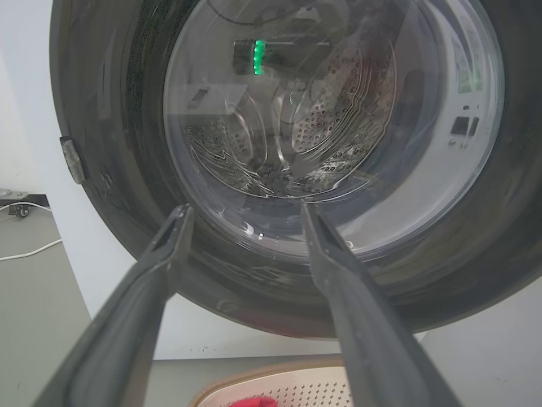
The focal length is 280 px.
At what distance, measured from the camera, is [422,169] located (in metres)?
0.38

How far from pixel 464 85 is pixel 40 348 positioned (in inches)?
34.33

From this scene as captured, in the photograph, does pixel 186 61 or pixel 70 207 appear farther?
pixel 70 207

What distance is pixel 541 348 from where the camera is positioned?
2.122 feet

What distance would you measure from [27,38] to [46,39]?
0.02m

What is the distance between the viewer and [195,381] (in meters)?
0.52

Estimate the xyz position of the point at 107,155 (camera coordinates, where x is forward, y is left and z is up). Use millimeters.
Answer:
(270, 167, 49)

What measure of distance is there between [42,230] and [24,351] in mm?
474

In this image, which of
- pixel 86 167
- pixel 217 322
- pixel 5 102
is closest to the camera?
pixel 86 167

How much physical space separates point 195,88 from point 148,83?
5.3cm

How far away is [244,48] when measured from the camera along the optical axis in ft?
0.97

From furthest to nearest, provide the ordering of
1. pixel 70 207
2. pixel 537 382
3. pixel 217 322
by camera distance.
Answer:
1. pixel 537 382
2. pixel 217 322
3. pixel 70 207

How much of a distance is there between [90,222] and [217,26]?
28.1 centimetres

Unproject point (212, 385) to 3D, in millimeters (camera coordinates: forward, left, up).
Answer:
(377, 81, -250)

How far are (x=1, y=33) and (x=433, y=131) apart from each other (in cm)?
47.6

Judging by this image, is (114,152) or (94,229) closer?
(114,152)

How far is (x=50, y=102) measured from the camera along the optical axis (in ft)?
0.85

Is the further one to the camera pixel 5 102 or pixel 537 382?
pixel 5 102

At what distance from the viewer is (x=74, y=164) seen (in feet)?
0.86

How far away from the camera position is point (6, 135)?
831 millimetres

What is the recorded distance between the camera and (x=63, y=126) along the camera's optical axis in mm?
248

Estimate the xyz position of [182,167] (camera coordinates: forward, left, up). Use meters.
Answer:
(0.325, 0.107, 0.043)

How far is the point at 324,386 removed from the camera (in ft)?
1.47
